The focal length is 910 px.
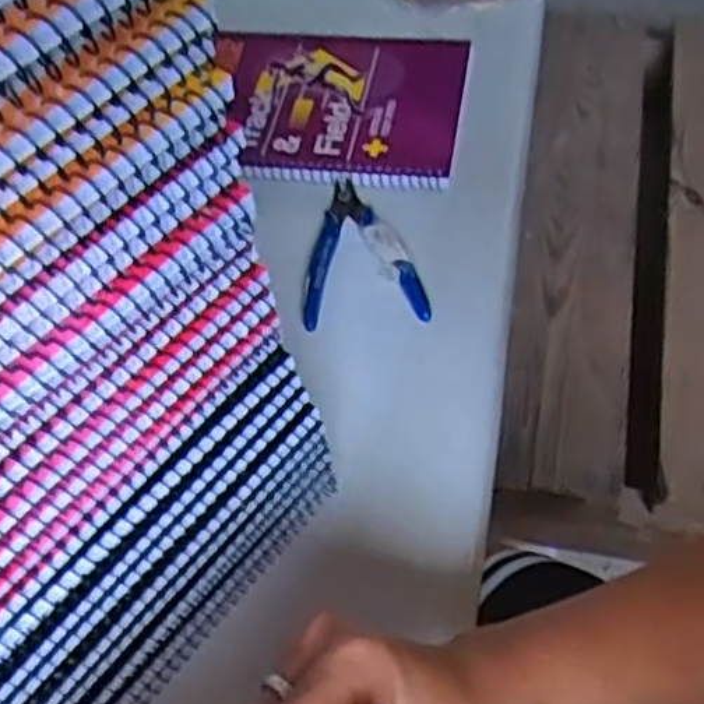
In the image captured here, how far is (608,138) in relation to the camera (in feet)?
4.937

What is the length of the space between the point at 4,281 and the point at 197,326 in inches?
3.73

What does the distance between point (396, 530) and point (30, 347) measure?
0.755ft

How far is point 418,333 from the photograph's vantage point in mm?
514

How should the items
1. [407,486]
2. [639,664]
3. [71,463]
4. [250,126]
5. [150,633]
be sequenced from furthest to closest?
[250,126] → [407,486] → [150,633] → [639,664] → [71,463]

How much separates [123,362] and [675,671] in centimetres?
22.7

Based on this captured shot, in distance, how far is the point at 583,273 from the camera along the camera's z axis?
139.8 cm

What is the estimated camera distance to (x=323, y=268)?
531mm

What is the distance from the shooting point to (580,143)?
4.988ft

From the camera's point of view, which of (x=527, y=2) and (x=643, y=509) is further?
(x=643, y=509)

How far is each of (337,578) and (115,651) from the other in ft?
0.367

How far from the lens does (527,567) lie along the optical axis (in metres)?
0.633

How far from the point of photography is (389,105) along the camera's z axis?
2.020 ft

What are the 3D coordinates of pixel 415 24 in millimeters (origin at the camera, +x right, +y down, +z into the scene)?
(48, -250, 704)

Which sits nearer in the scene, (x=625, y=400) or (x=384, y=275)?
(x=384, y=275)

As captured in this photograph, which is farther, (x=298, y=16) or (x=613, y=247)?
(x=613, y=247)

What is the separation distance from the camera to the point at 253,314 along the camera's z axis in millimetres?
346

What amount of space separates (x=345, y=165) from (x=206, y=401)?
28.5 centimetres

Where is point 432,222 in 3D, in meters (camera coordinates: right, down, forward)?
(0.049, -0.078, 0.558)

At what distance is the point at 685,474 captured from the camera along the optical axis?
45.39 inches

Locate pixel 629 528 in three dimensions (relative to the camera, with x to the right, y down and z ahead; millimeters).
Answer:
(364, 232, 1201)

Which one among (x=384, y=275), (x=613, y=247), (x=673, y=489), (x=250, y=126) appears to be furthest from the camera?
(x=613, y=247)

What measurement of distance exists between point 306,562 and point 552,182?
114.9 centimetres
